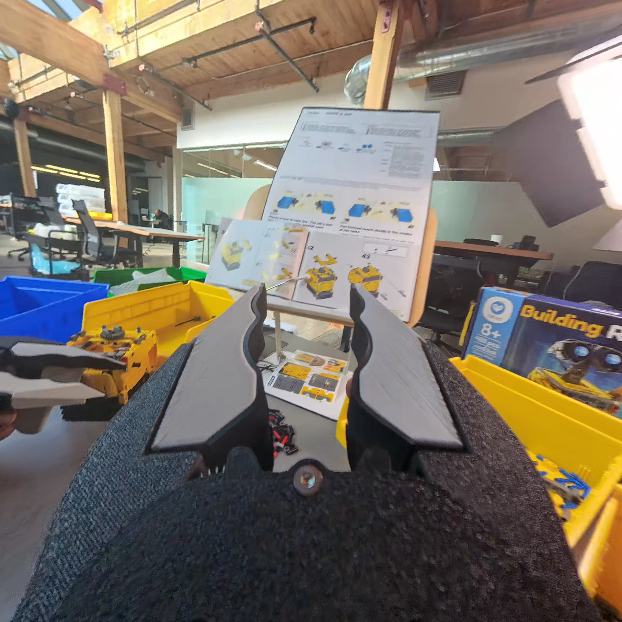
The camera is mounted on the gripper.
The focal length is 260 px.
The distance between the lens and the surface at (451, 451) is 2.4 inches.
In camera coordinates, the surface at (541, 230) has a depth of 113.0 inches.
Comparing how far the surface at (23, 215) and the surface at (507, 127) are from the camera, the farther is the surface at (23, 215).
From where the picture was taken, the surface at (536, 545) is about 1.8 inches away.
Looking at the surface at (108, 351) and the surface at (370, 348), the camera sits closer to the surface at (370, 348).
